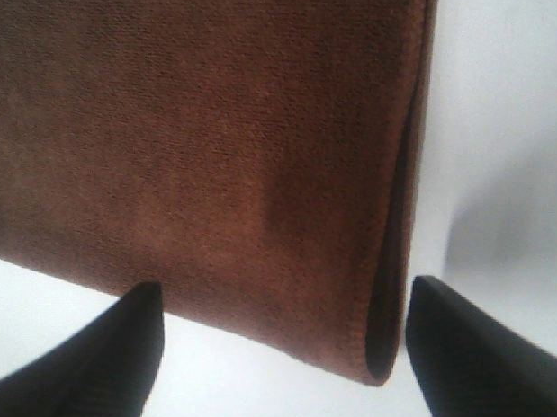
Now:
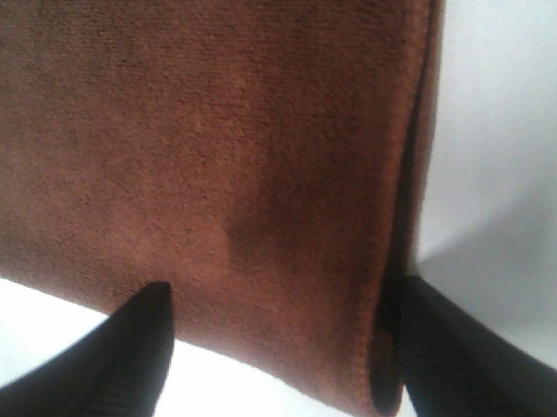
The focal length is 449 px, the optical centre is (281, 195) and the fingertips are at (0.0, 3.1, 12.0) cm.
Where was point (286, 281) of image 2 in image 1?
[294, 264]
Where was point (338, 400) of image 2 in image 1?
[336, 364]
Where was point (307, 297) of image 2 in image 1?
[311, 276]
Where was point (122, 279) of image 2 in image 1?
[142, 266]
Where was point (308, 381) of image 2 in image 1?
[309, 351]
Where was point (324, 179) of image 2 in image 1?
[331, 174]
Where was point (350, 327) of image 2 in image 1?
[349, 298]
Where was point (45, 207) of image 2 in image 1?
[73, 200]
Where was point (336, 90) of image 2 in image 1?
[344, 100]
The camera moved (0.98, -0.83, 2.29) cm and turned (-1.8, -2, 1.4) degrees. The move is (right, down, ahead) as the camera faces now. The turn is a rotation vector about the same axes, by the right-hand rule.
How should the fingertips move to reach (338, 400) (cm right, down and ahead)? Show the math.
Match in image 1: (336, 364)
Lens distortion: small
Corrected for the turn = (336, 364) rotated by (1.8, 2, -1.4) degrees = (355, 347)
Disparity in y = 347 − 400 = -53 px
Pixels from centre = 347 − 195 = 152 px
Depth = (focal length × move down − pixels from centre × move ahead) / disparity = (449 × (-0.83) − 152 × 2.29) / (-53) = (-372.67 − 348.08) / (-53) = -720.75 / (-53) = 13.6 cm
Right of the camera = (x − centre x) × depth / focal length = (338 − 281) × 13.6 / 449 = 1.7 cm
Down from the camera = (y − centre y) × depth / focal length = (400 − 195) × 13.6 / 449 = 6.2 cm
Offset = (right, down, depth) − fingertips = (1.7, 6.2, 13.6) − (0.0, 3.1, 12.0) = (1.7, 3.1, 1.6) cm
Between the fingers? no
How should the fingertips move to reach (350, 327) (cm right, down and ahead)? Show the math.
Match in image 1: (349, 298)
Lens distortion: small
Corrected for the turn = (349, 298) rotated by (1.8, 2, -1.4) degrees = (367, 282)
Disparity in y = 282 − 327 = -45 px
Pixels from centre = 282 − 195 = 87 px
Depth = (focal length × move down − pixels from centre × move ahead) / disparity = (449 × (-0.83) − 87 × 2.29) / (-45) = (-372.67 − 199.23) / (-45) = -571.9 / (-45) = 12.7 cm
Right of the camera = (x − centre x) × depth / focal length = (350 − 281) × 12.7 / 449 = 2.0 cm
Down from the camera = (y − centre y) × depth / focal length = (327 − 195) × 12.7 / 449 = 3.7 cm
Offset = (right, down, depth) − fingertips = (2.0, 3.7, 12.7) − (0.0, 3.1, 12.0) = (2.0, 0.6, 0.7) cm
Between the fingers? yes
